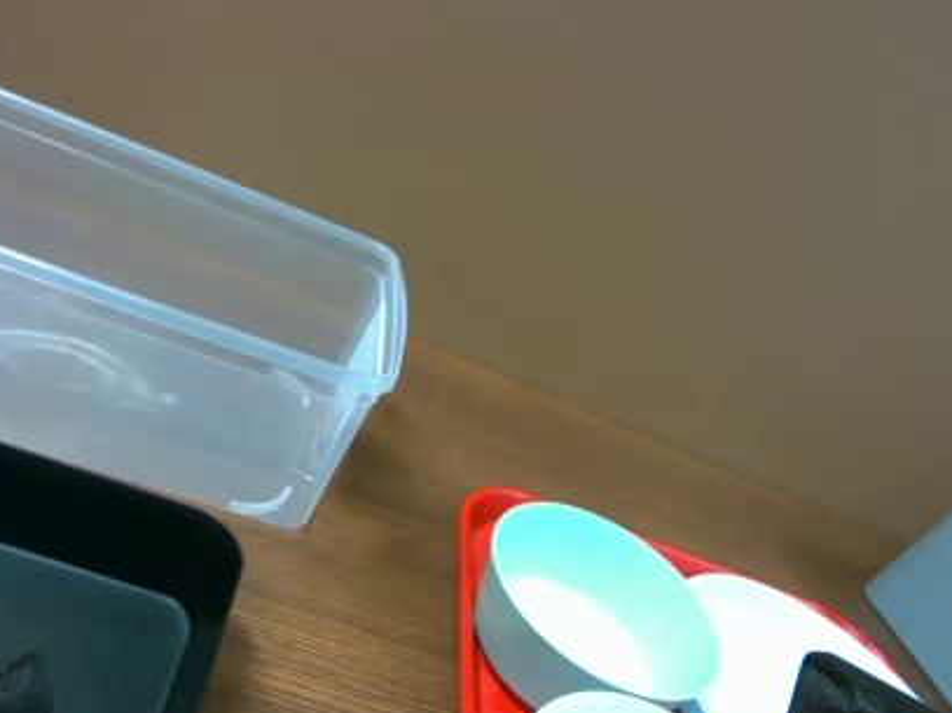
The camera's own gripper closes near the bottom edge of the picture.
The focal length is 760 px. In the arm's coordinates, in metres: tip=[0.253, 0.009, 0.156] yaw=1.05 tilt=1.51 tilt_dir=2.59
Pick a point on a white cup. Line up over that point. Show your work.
White cup: pixel (592, 622)
Spot straight below the gripper: below the image
Error right in the image: about 0.164 m
Error up in the image: about 0.222 m
Image right, in the arm's axes = (cos(yaw), sin(yaw)) = (cos(1.05), sin(1.05)) = (0.498, 0.867)
Image up, in the arm's axes = (-sin(yaw), cos(yaw)) = (-0.867, 0.498)
Move = error right * image right + error up * image up = 0.164 * (0.498, 0.867) + 0.222 * (-0.867, 0.498) = (-0.111, 0.253) m
New position = tip + move = (0.253, 0.009) + (-0.111, 0.253) = (0.142, 0.262) m
Distance to move = sqrt((-0.111)^2 + 0.253^2) = 0.276 m
Lined up before moving (within 0.02 m)? 0.276 >= 0.02, so no
